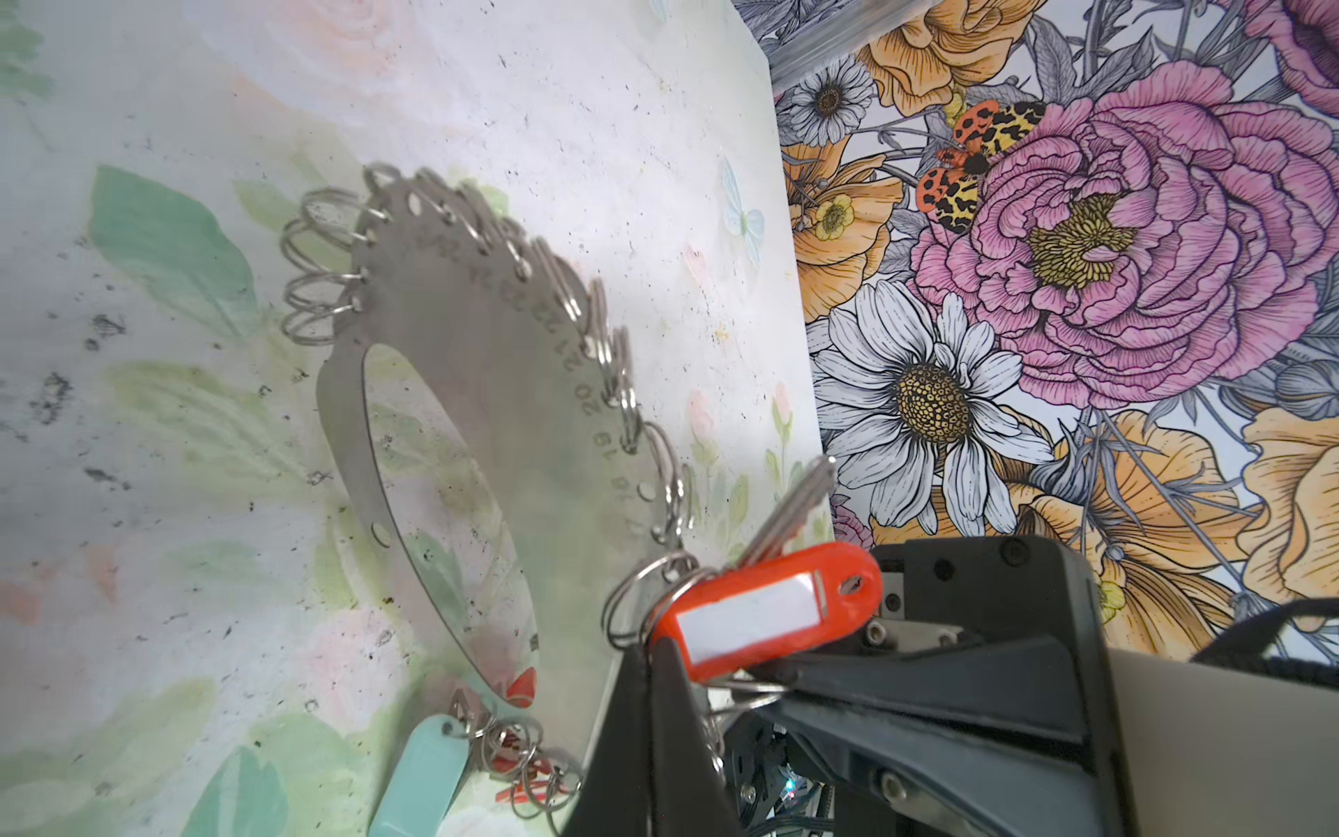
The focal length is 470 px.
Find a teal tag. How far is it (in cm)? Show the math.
Pixel: (415, 800)
Endpoints: (394, 769), (453, 795)
Size in pixels = √((453 - 394)² + (795 - 769)²) = 64 px
Actual size ≈ 2.4 cm
Distance = focal length · actual size / size in pixels = 470 · 2.4 / 64 = 17.6 cm
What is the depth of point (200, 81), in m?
0.16
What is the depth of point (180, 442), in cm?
14.1
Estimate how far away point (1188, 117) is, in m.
0.49
